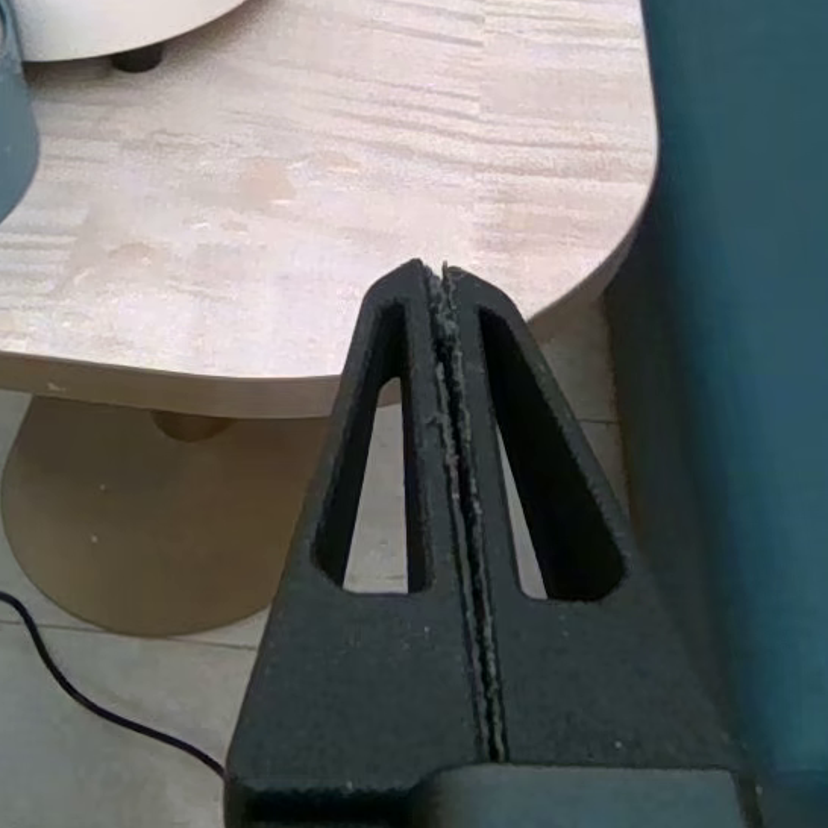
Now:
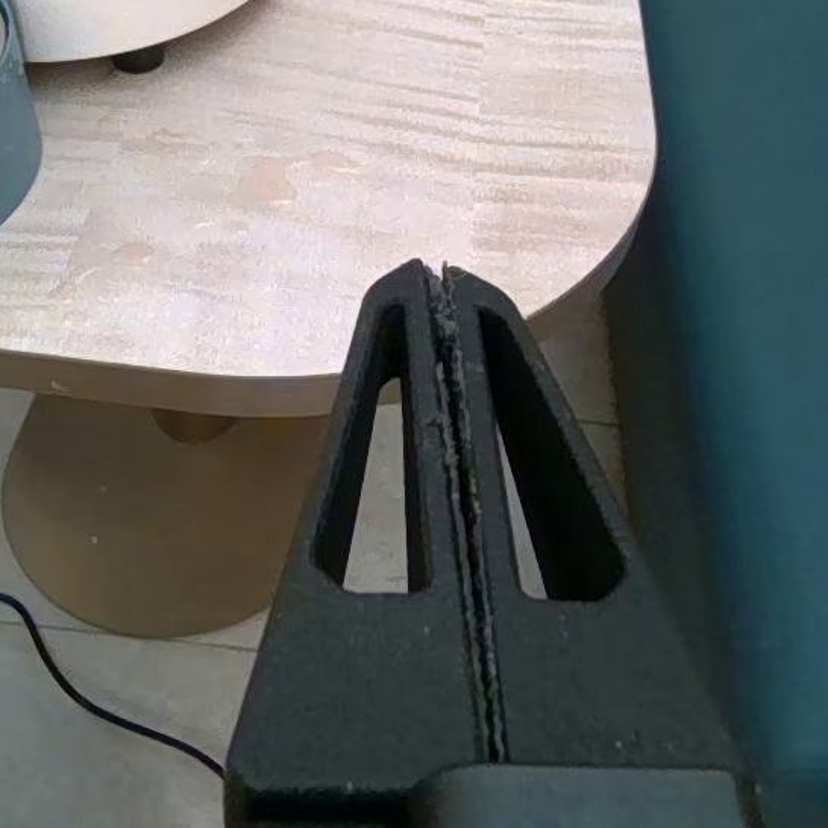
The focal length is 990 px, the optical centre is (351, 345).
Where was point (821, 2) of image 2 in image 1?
[822, 0]
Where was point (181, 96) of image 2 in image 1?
[179, 95]
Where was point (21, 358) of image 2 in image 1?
[19, 359]
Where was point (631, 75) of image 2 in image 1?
[632, 74]
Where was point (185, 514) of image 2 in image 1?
[185, 513]
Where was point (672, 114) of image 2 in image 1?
[673, 114]
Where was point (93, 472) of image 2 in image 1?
[92, 471]
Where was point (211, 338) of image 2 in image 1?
[210, 340]
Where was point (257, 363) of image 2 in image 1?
[255, 364]
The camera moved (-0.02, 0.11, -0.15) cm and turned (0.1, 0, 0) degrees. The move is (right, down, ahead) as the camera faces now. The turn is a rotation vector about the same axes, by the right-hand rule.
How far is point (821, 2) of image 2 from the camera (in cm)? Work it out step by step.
Match in image 1: (822, 0)
Lens distortion: small
With the camera's turn undone = (822, 0) rotated by (-0.1, 0, 0) degrees = (822, 2)
Shift in x = 822 - 821 = 1 px, too small to triangulate
Depth by eye ≈ 98.5 cm
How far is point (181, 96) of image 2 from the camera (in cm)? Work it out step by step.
Match in image 1: (179, 95)
Lens distortion: small
With the camera's turn undone = (179, 95) rotated by (-0.1, 0, 0) degrees = (179, 97)
Shift in x = 179 - 181 = -2 px, too small to triangulate
Depth by eye ≈ 37.3 cm
